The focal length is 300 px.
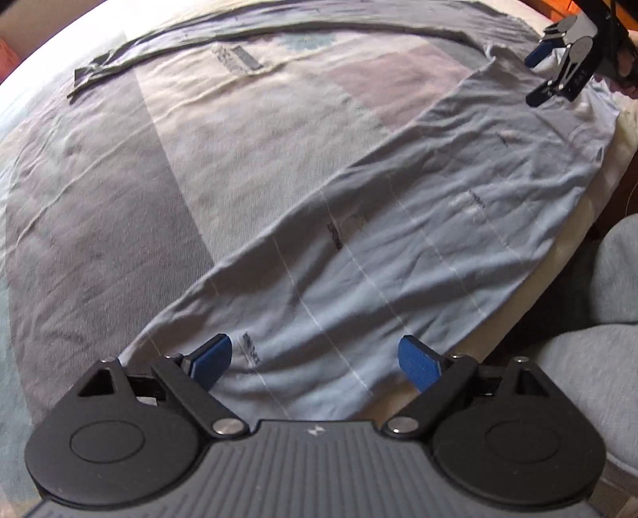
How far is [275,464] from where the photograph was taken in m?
0.049

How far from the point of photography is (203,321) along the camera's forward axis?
0.575ft

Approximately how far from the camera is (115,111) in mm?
243

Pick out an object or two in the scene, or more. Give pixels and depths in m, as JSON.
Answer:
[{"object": "bedsheet", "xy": [119, 179], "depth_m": 0.212}]

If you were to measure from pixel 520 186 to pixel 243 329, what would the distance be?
0.800 feet

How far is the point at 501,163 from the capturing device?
8.33 inches

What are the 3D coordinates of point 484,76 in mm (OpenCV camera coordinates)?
(193, -220, 249)

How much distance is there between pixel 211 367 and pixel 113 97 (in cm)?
35.1

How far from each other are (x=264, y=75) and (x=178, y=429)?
301mm

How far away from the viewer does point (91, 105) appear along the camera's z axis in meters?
0.251

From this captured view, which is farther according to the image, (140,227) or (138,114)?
(138,114)

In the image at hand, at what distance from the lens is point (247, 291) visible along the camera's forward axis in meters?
0.181

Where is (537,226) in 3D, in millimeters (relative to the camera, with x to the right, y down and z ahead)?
(181, -34, 193)

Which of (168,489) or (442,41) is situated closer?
(168,489)

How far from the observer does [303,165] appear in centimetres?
21.2

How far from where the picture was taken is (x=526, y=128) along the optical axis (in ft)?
0.748

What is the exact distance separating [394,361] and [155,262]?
17.1 centimetres

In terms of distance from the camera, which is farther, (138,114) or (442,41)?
(442,41)
